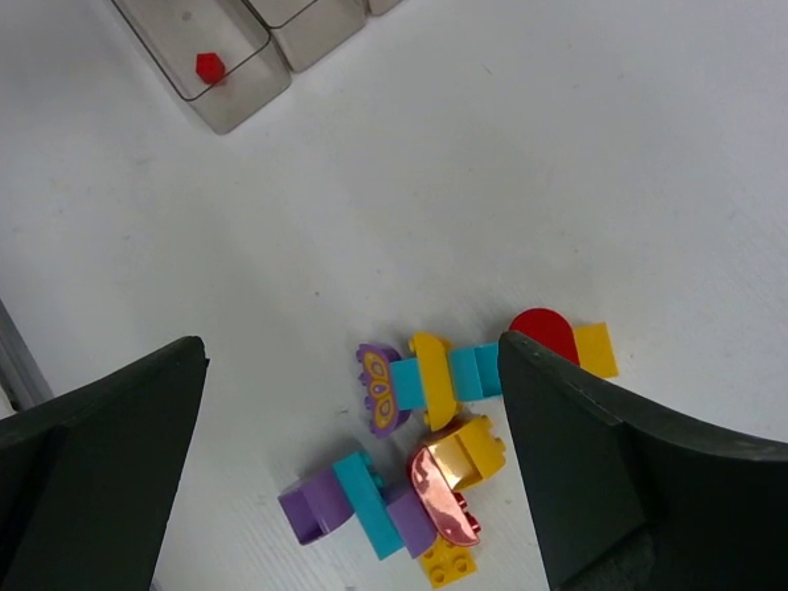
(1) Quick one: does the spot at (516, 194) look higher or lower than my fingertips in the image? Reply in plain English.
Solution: In the image, the spot at (516, 194) appears higher than the fingertips.
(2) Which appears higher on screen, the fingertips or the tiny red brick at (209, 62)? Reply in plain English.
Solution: In the picture, the tiny red brick at (209, 62) appears higher than the fingertips.
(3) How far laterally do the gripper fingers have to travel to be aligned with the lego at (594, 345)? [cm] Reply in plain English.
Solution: Centering the tool tip on the lego at (594, 345) calls for a sideways translation of 14 cm to the right.
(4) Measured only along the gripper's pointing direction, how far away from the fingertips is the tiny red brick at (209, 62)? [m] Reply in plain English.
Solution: The forward offset of the tiny red brick at (209, 62) from the gripper's fingertips along the approach axis is 0.31 m.
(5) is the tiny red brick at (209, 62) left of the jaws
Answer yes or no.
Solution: yes
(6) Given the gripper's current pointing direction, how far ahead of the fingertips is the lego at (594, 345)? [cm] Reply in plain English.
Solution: The fingertips would come level with the lego at (594, 345) after a forward move of 8 cm.
